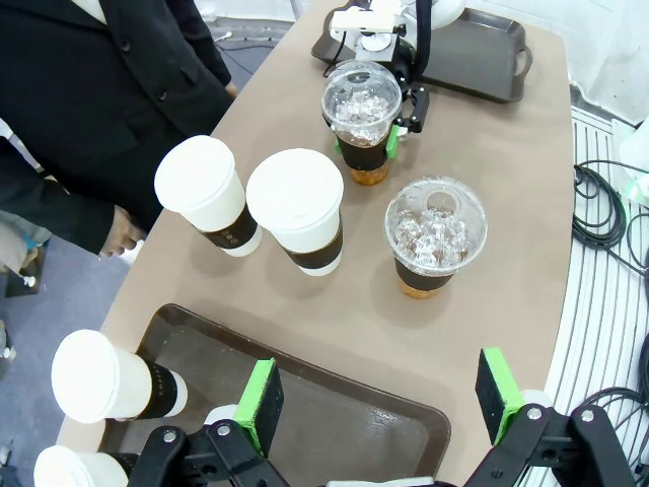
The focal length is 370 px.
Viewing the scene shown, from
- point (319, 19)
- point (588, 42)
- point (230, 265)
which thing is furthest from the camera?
point (588, 42)

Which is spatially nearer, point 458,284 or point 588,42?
point 458,284

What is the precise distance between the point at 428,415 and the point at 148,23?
0.64 meters

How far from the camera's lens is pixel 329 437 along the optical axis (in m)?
0.38

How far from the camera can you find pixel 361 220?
1.611ft

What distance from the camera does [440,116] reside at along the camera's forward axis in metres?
0.55

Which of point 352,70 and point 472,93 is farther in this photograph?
point 472,93

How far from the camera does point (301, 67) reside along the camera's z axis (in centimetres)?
63.5

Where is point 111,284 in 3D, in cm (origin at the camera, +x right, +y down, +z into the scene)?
(-100.1, 16.8, 152.5)

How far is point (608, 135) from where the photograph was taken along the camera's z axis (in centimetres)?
65.1

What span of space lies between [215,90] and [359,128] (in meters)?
0.39

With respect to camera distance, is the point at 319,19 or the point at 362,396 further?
the point at 319,19

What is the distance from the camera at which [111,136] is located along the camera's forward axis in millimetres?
511

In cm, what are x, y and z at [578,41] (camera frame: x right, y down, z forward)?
(104.3, -85.1, 106.7)

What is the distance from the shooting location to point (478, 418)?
1.213 feet

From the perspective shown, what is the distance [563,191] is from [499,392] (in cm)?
50.0

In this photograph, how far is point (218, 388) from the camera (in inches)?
16.65

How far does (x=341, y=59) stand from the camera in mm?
625

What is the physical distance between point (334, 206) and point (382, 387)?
0.22m

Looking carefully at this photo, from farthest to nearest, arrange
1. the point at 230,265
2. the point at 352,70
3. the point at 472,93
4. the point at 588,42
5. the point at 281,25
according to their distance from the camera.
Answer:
the point at 281,25 → the point at 588,42 → the point at 472,93 → the point at 230,265 → the point at 352,70

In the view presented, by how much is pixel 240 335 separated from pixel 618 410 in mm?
632

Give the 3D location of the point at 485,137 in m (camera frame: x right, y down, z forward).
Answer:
(0.253, -0.174, 0.520)

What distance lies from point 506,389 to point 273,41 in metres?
2.58
